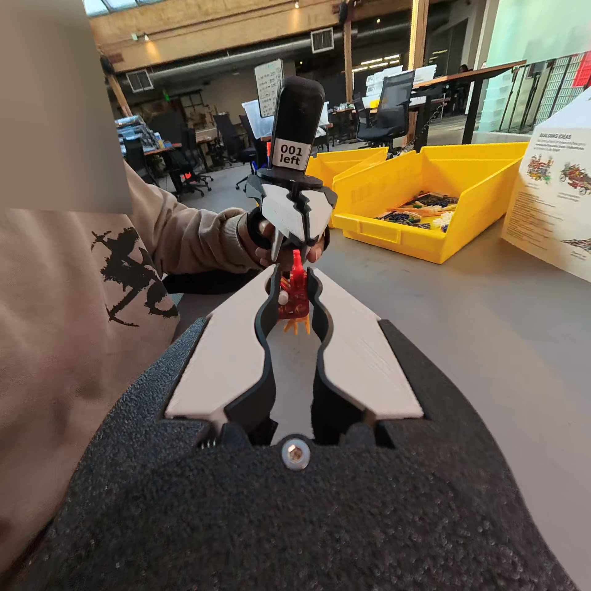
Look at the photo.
Is it the point at <560, 44> or the point at <343, 563> that's farther from the camera? Tell me briefly. The point at <560, 44>.
What is the distance between the camera and the point at <368, 108>? Tell me briefly. 3.624 m or so.
The point at <571, 547> to the point at <560, 44>, how far? Tell me briefly. 5.893 m
Which lies at a shorter distance from the camera: the point at <185, 175> or the point at <587, 227>? Tell me briefly. the point at <587, 227>
Need depth of the point at <571, 547> from the camera. Tell me briefly. I'd say 0.130 m.
Let me know the depth of the point at <175, 381>. Tell me briefly. 0.071 m, roughly.
